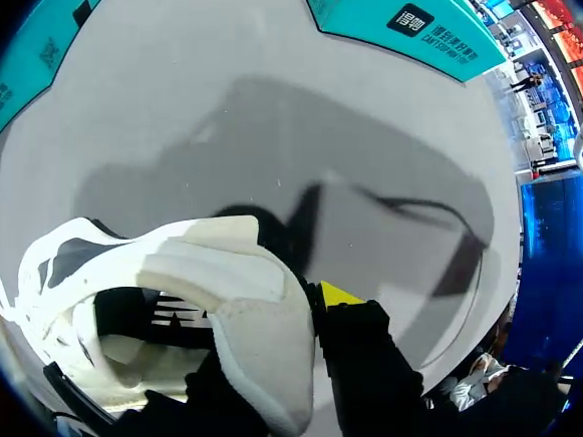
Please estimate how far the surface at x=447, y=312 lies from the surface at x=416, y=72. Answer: Approximately 38.1cm.
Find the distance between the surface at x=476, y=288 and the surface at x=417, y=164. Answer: Approximately 27.1cm.
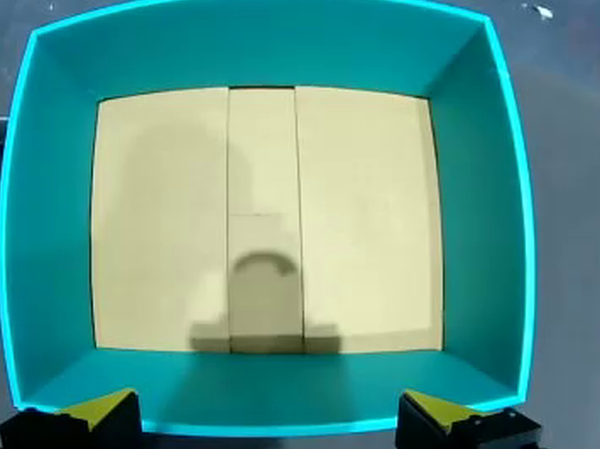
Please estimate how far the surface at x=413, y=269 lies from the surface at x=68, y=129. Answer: Approximately 35.9cm.
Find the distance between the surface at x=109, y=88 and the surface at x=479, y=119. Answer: Approximately 34.9cm.
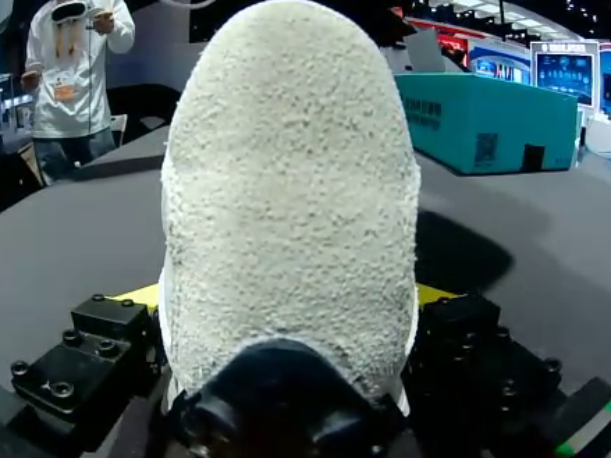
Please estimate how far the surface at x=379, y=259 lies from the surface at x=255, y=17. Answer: Approximately 6.7cm.
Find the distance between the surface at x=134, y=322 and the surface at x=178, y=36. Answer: Approximately 270.7cm.
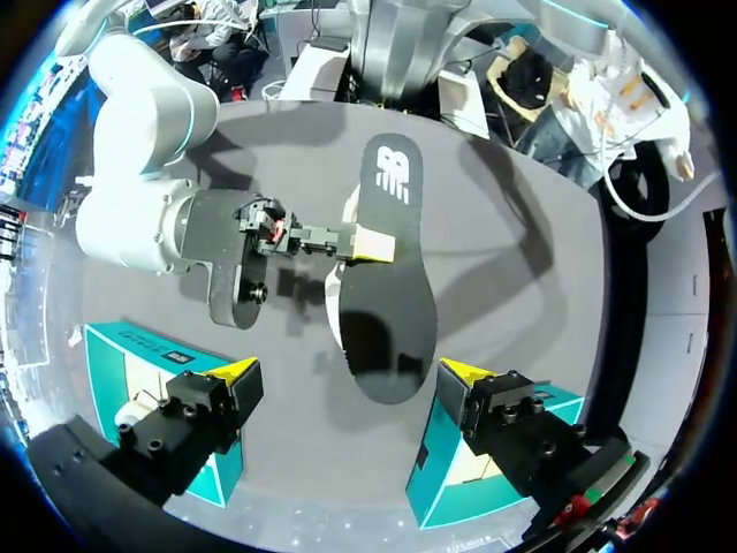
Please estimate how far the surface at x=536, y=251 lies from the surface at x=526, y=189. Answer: Approximately 16.7cm.
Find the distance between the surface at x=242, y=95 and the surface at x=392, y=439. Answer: Approximately 196.7cm.
